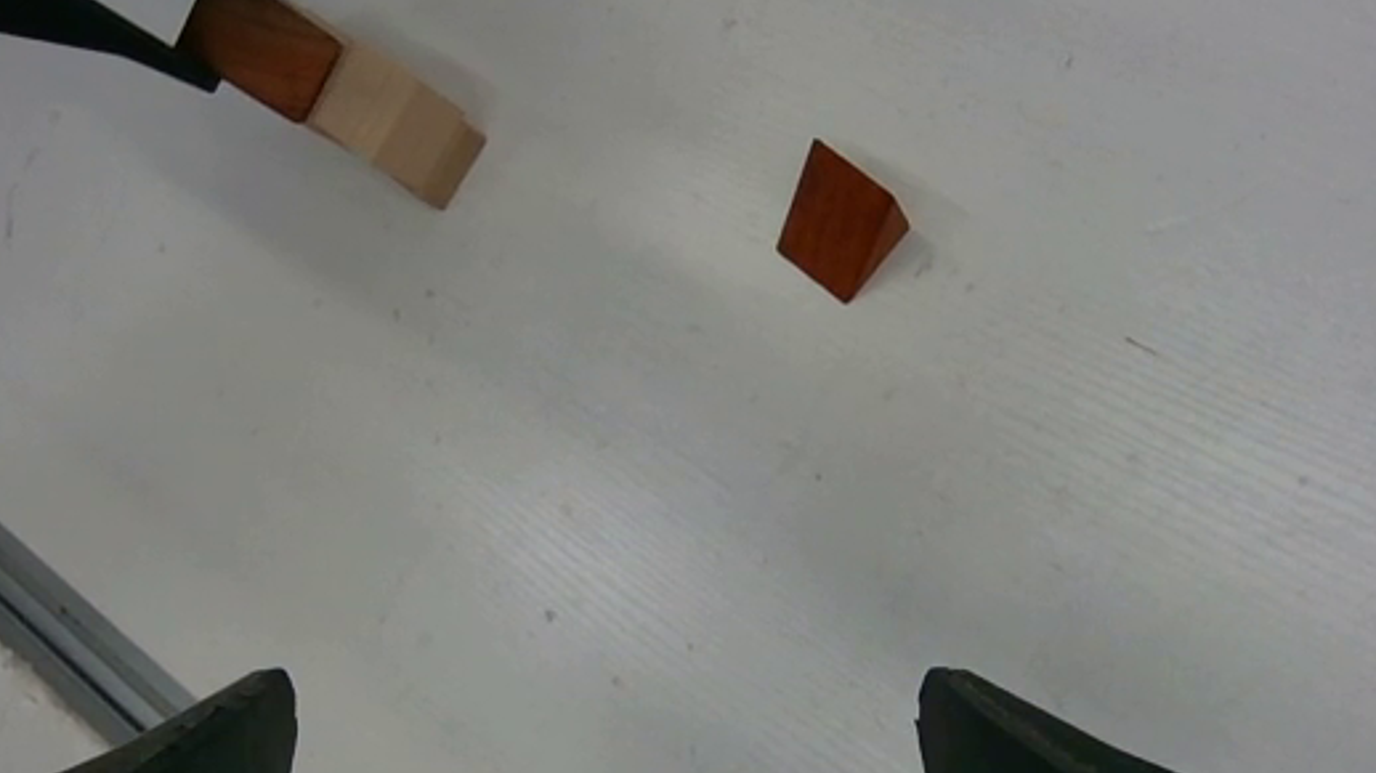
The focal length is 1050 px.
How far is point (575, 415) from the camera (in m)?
0.342
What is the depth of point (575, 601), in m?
0.342
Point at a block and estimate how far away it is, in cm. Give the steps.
Position in the image: (846, 224)
Opposite edges: (795, 192), (881, 259)
Apparent span = sqrt((881 - 795)^2 + (259 - 192)^2) = 109 px
Actual span ≈ 3.1 cm
Depth = focal length * actual span / apparent span = 1050 * 3.1 / 109 = 29.9 cm
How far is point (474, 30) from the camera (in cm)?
36.0
